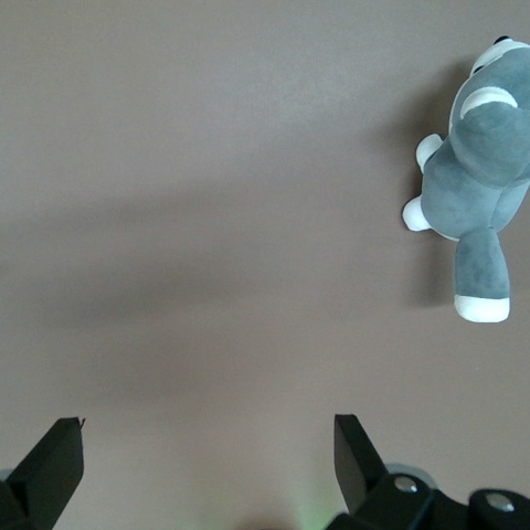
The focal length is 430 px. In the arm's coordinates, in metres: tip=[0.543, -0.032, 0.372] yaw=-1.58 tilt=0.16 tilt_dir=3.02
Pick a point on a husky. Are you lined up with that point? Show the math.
Husky: at (494, 166)
Spot straight below the gripper: (229, 231)
Offset right in the picture: about 0.244 m
Offset up in the picture: about 0.083 m
Picture right, in the arm's axes = (cos(yaw), sin(yaw)) = (cos(-1.58), sin(-1.58)) = (-0.009, -1.000)
Picture up, in the arm's axes = (-sin(yaw), cos(yaw)) = (1.000, -0.009)
Move = offset right * picture right + offset up * picture up = 0.244 * (-0.009, -1.000) + 0.083 * (1.000, -0.009) = (0.081, -0.245) m
Target = tip + move = (0.543, -0.032) + (0.081, -0.245) = (0.624, -0.277) m
Length of the move = sqrt(0.081^2 + (-0.245)^2) = 0.258 m
Lined up (within 0.02 m)? 0.258 >= 0.02, so no
